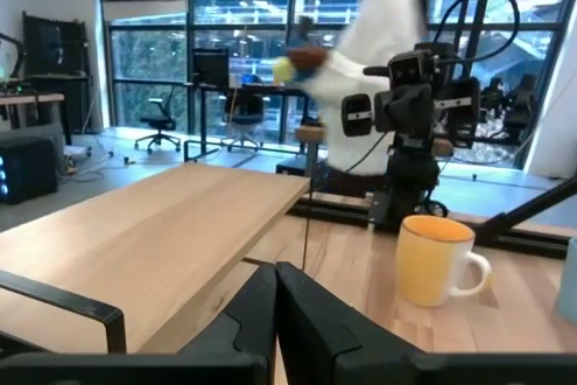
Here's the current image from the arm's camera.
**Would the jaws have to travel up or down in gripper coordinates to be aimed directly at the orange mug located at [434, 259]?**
Down.

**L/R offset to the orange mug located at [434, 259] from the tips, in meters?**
Right: 0.231 m.

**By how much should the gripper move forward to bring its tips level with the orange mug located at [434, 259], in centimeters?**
32.1 cm.

